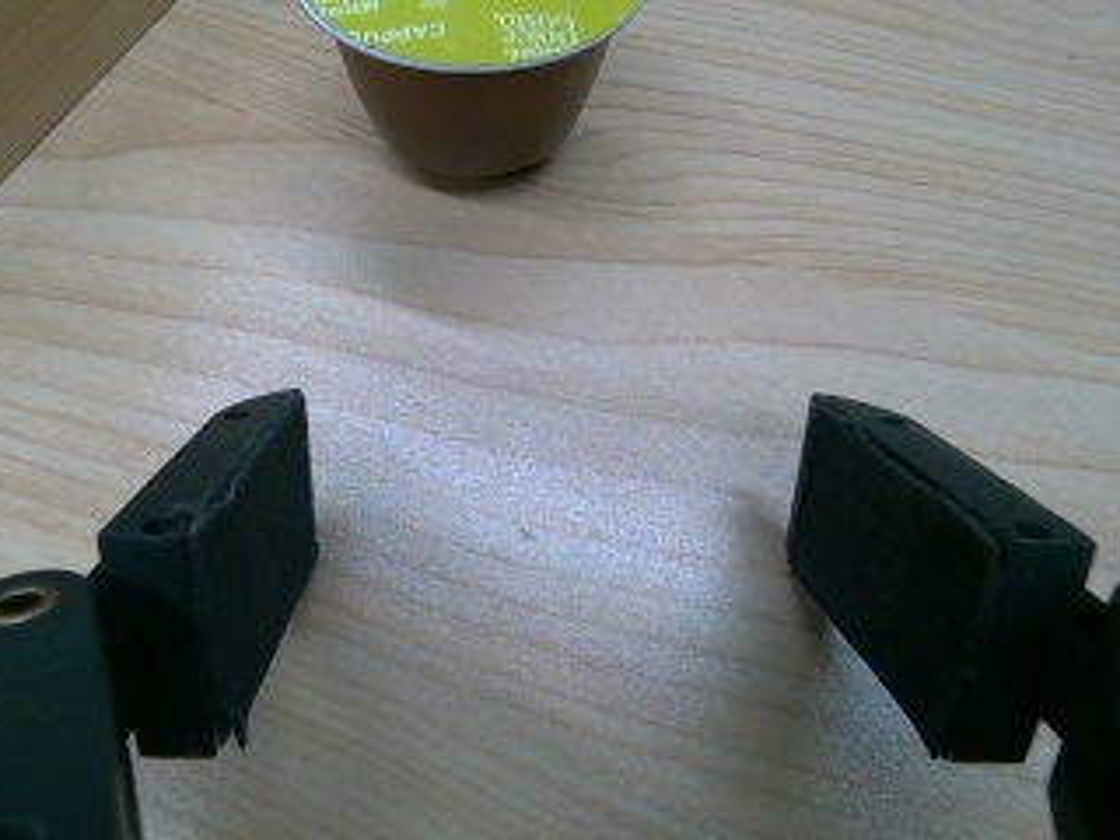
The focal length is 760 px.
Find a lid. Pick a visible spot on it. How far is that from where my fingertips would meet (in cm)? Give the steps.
Where the fingertips would meet: pixel (552, 464), depth: about 11.2 cm
Lid: pixel (463, 36), depth: about 10.2 cm
Forward = object depth - fingertip depth = 10.2 - 11.2 = -1.0 cm
Right of the fingertips: about -1.3 cm
Down from the fingertips: about -5.8 cm
Total distance = sqrt(forward^2 + right^2 + down^2) = sqrt((-1.0)^2 + (-1.3)^2 + (-5.8)^2) = 6.0 cm
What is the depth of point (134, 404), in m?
0.12
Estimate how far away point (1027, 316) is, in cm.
12.4
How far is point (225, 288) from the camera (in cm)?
12.7
